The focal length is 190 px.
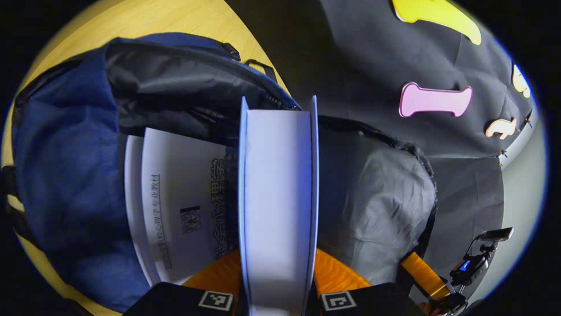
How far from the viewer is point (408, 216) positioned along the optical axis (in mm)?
145

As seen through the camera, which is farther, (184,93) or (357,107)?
(357,107)

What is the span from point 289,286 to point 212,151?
14.7cm

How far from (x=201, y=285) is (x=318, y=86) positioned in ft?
1.734

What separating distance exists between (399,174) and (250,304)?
0.178 meters

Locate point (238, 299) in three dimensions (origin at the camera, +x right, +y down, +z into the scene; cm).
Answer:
(-2.1, 7.7, 6.0)

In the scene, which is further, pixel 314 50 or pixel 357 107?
pixel 357 107

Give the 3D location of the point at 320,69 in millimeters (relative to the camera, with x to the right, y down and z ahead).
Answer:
(101, -262, 410)

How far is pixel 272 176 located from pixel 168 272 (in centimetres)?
12.4

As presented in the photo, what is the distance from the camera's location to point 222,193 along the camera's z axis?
182 mm

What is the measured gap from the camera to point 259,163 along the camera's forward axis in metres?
0.095

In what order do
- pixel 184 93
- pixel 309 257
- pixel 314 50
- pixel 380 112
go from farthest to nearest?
pixel 380 112, pixel 314 50, pixel 184 93, pixel 309 257

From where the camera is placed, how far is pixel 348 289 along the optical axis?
67 mm

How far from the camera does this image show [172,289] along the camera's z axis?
0.171 ft

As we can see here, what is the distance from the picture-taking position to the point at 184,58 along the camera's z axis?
0.102 meters

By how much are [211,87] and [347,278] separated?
0.184m

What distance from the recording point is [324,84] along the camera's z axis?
1.502 feet

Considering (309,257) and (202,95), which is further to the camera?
(202,95)

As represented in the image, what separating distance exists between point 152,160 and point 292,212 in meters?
0.100

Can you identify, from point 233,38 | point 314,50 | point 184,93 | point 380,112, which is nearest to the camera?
point 184,93

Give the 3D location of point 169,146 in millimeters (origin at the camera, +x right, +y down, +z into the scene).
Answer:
(-83, -11, 118)

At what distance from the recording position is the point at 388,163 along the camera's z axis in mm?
153

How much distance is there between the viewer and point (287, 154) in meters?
0.097
